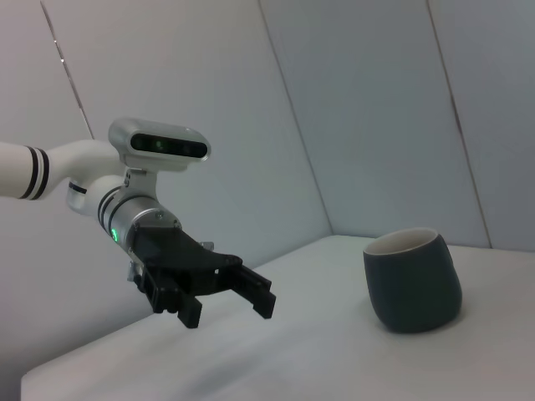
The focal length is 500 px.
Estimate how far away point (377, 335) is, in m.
0.534
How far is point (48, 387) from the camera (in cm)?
68.4
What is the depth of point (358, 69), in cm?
78.5
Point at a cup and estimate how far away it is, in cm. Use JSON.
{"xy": [411, 281], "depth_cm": 50.3}
